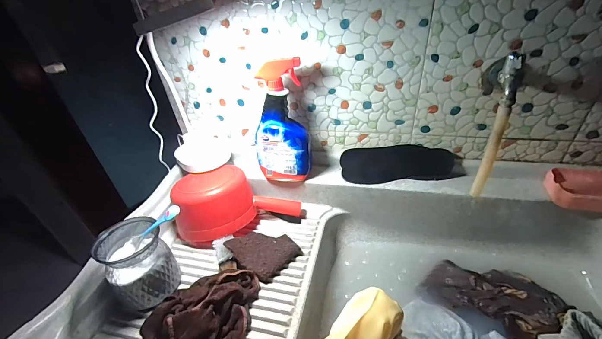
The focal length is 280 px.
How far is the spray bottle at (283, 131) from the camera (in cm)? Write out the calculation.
Edges: (273, 60), (287, 182)
Physical size ≈ 26.8 cm
Apparent size = √((287 - 273)² + (182 - 60)²) = 123 px
Distance = focal length · physical size / apparent size = 280 · 26.8 / 123 = 61.0 cm
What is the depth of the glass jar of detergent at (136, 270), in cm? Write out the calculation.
Edges: (114, 224), (162, 300)
Physical size ≈ 15.9 cm
Apparent size = √((162 - 114)² + (300 - 224)²) = 90 px
Distance = focal length · physical size / apparent size = 280 · 15.9 / 90 = 49.5 cm
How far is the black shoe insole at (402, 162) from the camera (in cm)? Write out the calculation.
Edges: (341, 169), (459, 161)
Physical size ≈ 27.3 cm
Apparent size = √((459 - 341)² + (169 - 161)²) = 118 px
Distance = focal length · physical size / apparent size = 280 · 27.3 / 118 = 64.8 cm
